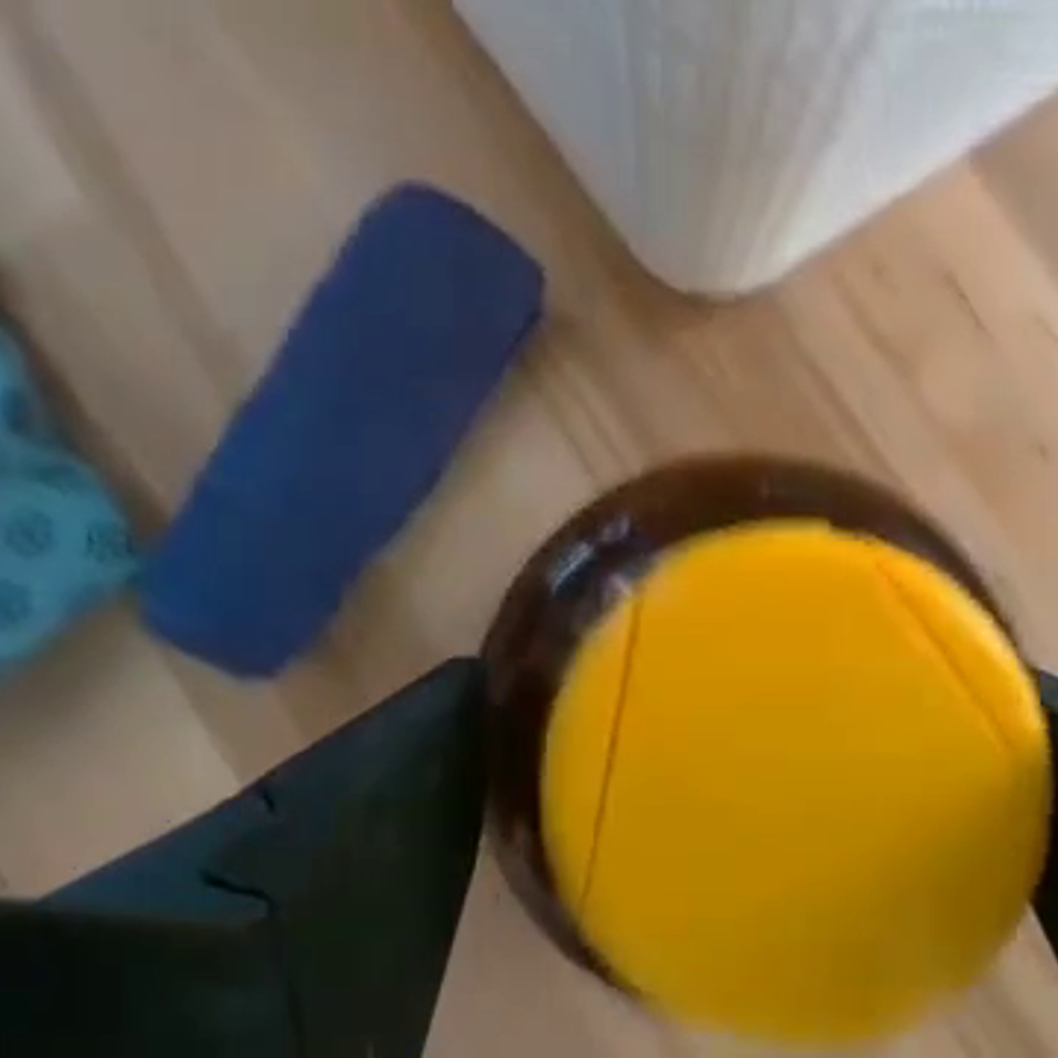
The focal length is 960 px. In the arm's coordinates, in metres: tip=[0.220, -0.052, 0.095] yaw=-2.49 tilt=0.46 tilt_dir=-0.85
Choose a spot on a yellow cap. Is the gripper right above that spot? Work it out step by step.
Yellow cap: at (789, 739)
Going straight down, the gripper lands at: (752, 693)
Error right in the image ≈ 0.003 m
Error up in the image ≈ -0.003 m
Image right, in the arm's axes = (cos(yaw), sin(yaw)) = (cos(-2.49), sin(-2.49)) = (-0.795, -0.606)
Image up, in the arm's axes = (-sin(yaw), cos(yaw)) = (0.606, -0.795)
Move = error right × image right + error up × image up = 0.003 × (-0.795, -0.606) + (-0.003) × (0.606, -0.795) = (-0.004, 0.001) m
Goal = tip + move = (0.220, -0.052) + (-0.004, 0.001) = (0.216, -0.051) m
Length of the move = √((-0.004)² + 0.001²) = 0.004 m
Lined up (within 0.02 m)? 0.004 < 0.02, so yes
